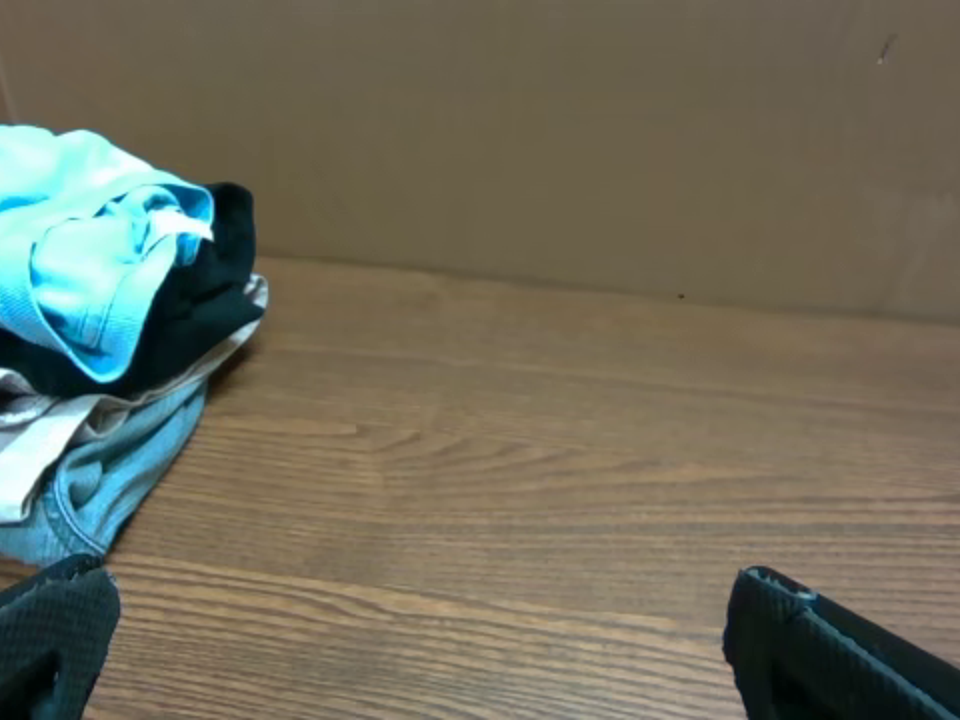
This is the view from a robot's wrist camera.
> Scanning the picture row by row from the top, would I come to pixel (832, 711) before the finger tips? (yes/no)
no
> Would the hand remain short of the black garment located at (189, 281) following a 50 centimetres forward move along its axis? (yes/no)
no
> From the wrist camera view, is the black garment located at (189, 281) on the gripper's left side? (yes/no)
yes
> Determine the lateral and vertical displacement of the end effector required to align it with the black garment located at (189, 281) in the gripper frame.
left by 12.9 centimetres, then down by 4.7 centimetres
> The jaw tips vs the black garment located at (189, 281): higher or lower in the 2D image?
lower
